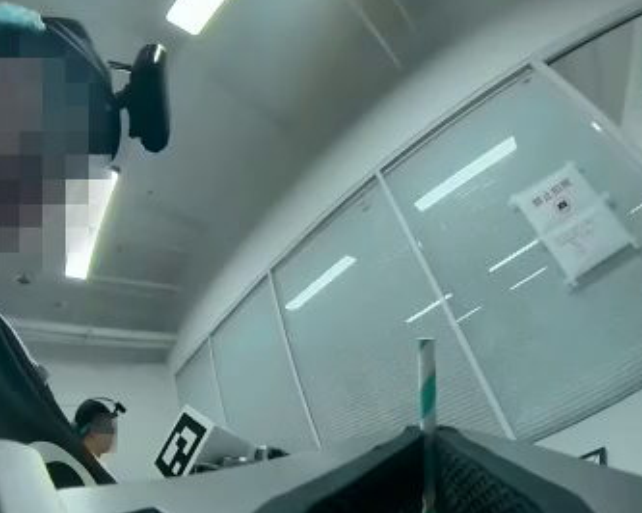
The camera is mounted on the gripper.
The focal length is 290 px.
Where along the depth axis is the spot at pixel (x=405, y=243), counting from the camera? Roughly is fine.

The camera sees the spot at pixel (x=405, y=243) at a depth of 147 cm.

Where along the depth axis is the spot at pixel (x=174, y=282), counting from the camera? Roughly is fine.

Looking through the camera, the spot at pixel (x=174, y=282) is about 366 cm away.

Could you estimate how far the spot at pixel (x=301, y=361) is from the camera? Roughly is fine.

The z-distance from the camera to the spot at pixel (x=301, y=361) is 183 cm.

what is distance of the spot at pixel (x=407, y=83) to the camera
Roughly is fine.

In camera coordinates, the spot at pixel (x=407, y=83) has a depth of 176 cm.

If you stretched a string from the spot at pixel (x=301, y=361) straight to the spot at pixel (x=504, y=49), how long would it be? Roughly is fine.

The distance separating the spot at pixel (x=301, y=361) and the spot at pixel (x=504, y=49) is roughly 228 cm.

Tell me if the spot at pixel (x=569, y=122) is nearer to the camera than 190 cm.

yes

